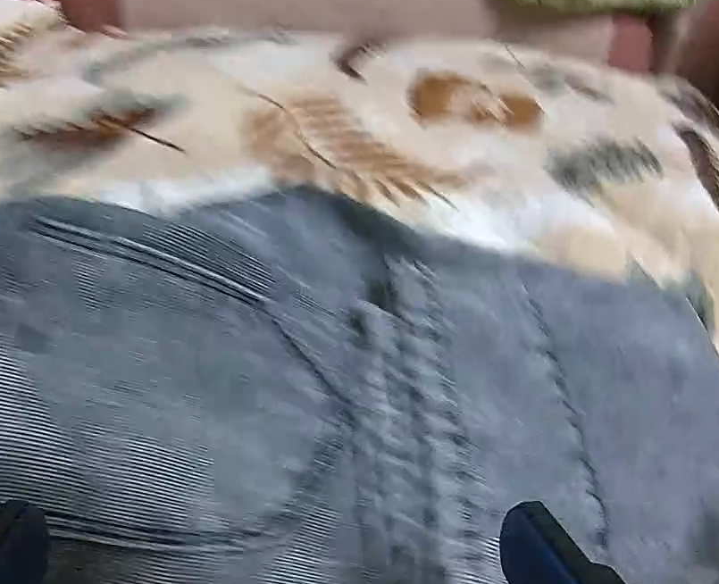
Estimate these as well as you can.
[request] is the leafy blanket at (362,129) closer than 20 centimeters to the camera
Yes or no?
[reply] No
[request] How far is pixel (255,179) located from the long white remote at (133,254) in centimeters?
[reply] The camera can't see the long white remote from here.
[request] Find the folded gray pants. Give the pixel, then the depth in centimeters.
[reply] (201,415), 16.4 centimeters
